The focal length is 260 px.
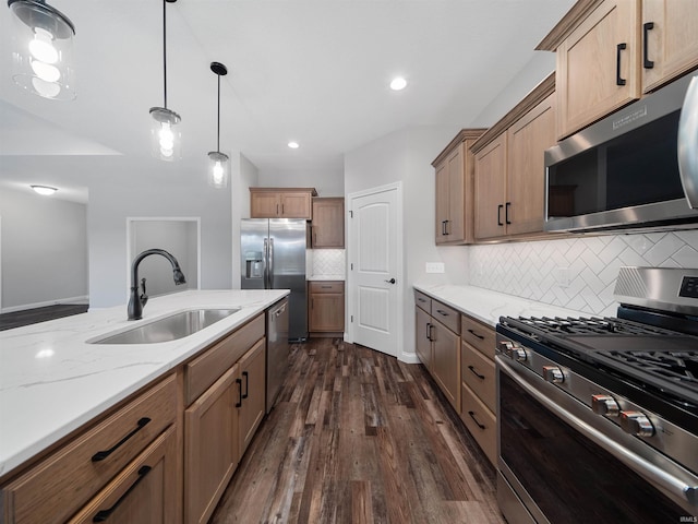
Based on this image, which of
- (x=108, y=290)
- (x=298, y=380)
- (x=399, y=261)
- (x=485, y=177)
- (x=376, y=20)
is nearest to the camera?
(x=376, y=20)

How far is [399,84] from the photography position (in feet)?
7.99

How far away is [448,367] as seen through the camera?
6.75 ft

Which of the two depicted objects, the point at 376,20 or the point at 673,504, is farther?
the point at 376,20

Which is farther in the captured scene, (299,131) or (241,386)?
(299,131)

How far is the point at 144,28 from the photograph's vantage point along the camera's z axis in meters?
1.85

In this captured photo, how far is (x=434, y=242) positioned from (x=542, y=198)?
5.41 feet

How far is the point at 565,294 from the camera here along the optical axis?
169cm

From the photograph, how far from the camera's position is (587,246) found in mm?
1552

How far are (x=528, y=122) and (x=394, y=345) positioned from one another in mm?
2562

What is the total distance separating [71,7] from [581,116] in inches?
119

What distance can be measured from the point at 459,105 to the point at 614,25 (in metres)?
1.88

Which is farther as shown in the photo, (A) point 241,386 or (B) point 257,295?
(B) point 257,295

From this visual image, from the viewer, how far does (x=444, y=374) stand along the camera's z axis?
2154 mm

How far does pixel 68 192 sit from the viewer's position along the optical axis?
5996 millimetres

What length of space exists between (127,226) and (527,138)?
6776 mm

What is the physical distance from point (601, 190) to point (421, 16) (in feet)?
5.23

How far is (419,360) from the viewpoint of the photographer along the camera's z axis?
308 cm

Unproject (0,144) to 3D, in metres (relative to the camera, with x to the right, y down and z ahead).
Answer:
(-5.42, -1.82, 4.09)

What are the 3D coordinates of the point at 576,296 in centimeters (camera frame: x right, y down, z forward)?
(139, 21, 161)

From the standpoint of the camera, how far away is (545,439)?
3.13ft

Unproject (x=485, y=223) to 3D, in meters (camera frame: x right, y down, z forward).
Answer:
(1.12, -0.32, 2.14)

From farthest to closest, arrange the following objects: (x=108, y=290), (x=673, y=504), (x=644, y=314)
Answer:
(x=108, y=290), (x=644, y=314), (x=673, y=504)
